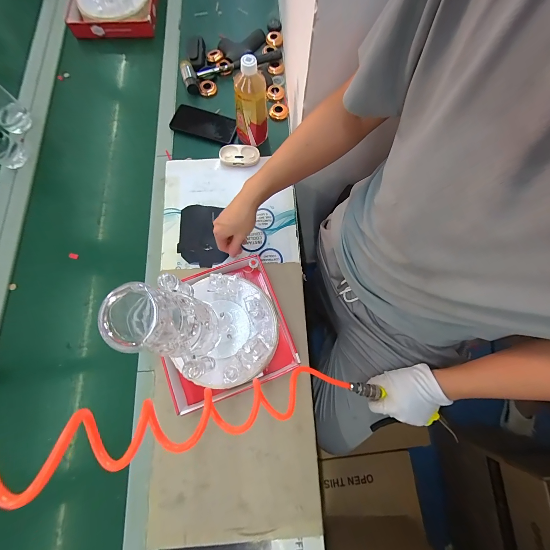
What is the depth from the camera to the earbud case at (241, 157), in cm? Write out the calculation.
Opposite edges: (218, 155), (259, 156)
Real span across the view ≈ 10.0 cm
Apparent span = √((259 − 218)² + (156 − 155)²) = 41 px
Focal length ≈ 260 px
Depth = focal length × real span ÷ apparent span = 260 × 10.0 ÷ 41 = 63.4 cm
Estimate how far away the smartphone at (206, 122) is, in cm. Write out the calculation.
Opposite edges: (173, 116), (235, 134)
Real span across the view ≈ 16.7 cm
Apparent span = √((235 − 173)² + (134 − 116)²) = 65 px
Depth = focal length × real span ÷ apparent span = 260 × 16.7 ÷ 65 = 66.8 cm
